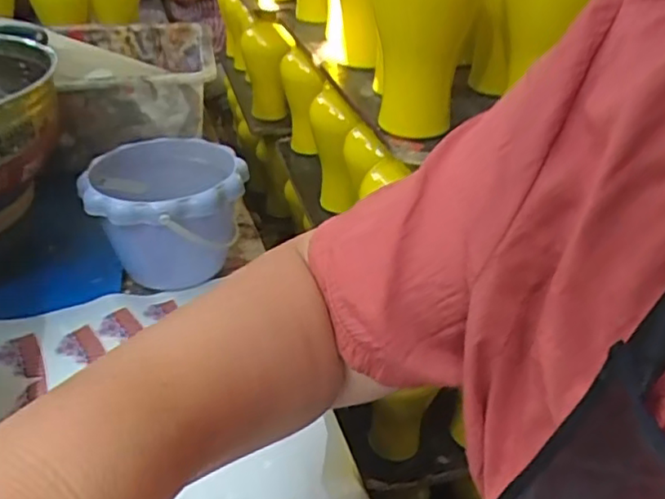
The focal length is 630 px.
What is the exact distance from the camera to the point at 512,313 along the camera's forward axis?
0.900 ft

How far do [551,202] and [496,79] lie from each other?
48.7 centimetres

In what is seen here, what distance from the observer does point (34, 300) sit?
671mm

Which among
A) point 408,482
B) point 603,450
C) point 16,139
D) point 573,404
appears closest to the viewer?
point 603,450

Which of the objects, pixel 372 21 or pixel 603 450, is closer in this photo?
pixel 603 450

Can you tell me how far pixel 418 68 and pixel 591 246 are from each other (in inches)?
14.31

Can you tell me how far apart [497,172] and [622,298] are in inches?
2.64

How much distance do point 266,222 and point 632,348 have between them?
1247 millimetres

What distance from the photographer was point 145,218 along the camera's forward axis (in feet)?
1.884

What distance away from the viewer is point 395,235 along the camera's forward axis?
29.1 centimetres

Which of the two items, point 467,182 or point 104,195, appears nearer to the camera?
point 467,182

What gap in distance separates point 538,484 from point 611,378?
2.39 inches

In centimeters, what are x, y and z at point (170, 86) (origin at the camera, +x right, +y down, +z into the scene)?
(-21.9, -22.0, 85.4)

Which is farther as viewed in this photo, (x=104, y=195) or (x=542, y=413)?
(x=104, y=195)

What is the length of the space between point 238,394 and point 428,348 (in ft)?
0.338

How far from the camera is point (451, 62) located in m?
0.562

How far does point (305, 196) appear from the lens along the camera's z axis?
108.4 centimetres

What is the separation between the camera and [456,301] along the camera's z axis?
0.289m

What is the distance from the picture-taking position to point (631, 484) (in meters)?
0.212

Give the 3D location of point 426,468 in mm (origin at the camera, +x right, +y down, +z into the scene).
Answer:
(128, 297, 858)

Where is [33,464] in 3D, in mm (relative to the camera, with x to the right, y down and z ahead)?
(-86, 61, 181)

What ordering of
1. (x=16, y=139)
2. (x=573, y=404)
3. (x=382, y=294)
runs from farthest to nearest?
(x=16, y=139), (x=382, y=294), (x=573, y=404)

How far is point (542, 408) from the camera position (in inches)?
11.11
